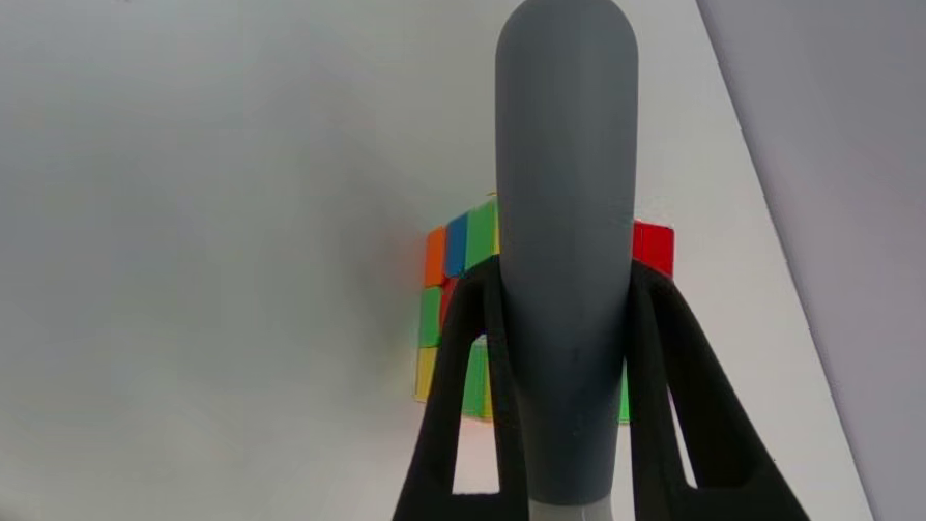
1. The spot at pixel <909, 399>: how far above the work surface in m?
0.041 m
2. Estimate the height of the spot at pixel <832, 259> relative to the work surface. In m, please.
0.027 m
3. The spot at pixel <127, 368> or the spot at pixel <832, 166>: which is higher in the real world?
The spot at pixel <832, 166>
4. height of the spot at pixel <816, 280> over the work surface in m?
0.016 m
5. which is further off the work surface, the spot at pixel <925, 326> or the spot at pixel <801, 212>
The spot at pixel <925, 326>
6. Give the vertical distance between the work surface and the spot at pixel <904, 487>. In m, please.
0.026 m
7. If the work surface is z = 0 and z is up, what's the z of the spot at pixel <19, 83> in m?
0.000 m
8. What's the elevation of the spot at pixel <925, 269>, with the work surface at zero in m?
0.062 m
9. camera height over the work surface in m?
0.211 m
